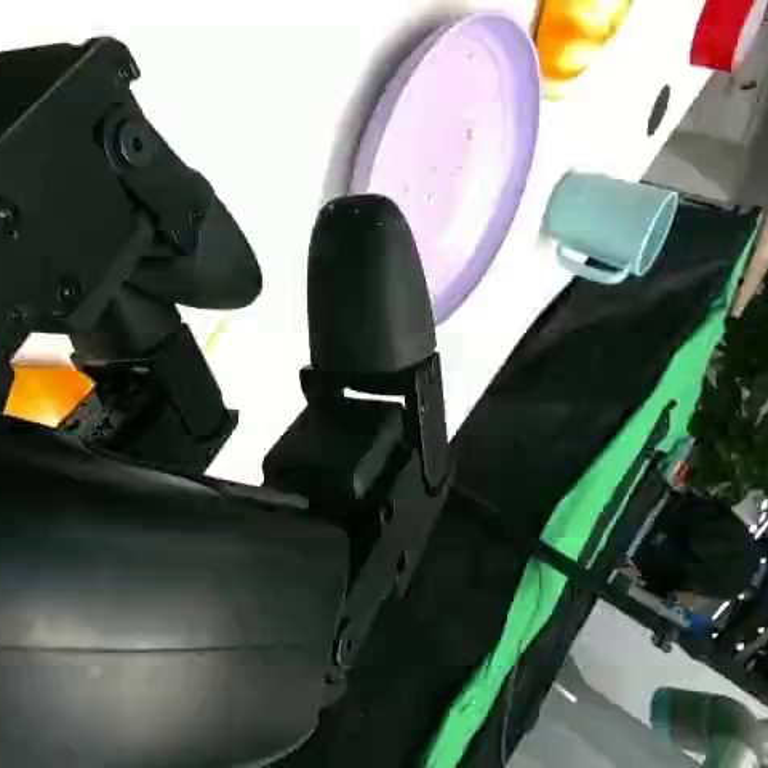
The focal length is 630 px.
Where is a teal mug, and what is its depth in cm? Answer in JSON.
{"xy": [607, 223], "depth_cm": 54.3}
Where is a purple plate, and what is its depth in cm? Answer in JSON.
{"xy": [456, 151], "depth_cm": 40.0}
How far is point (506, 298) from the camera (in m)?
0.583
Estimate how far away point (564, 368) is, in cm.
96.0
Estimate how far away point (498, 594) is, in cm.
81.2
